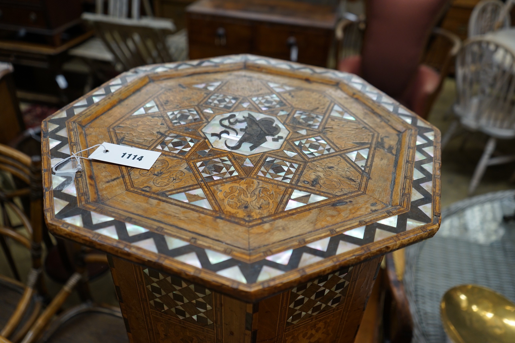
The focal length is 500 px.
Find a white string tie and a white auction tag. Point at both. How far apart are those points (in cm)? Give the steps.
White string tie: pixel (76, 160), depth ~ 51.5 cm
White auction tag: pixel (125, 155), depth ~ 53.3 cm
Offset in the image plane ~ 4.7 cm
Depth offset = 53.3 - 51.5 = 1.8 cm
Total distance = sqrt(offset in the image plane**2 + depth offset**2) = sqrt(4.7**2 + 1.8**2) = 5.0 cm
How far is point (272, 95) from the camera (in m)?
0.690
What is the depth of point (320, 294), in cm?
51.7
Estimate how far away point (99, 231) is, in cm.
44.8
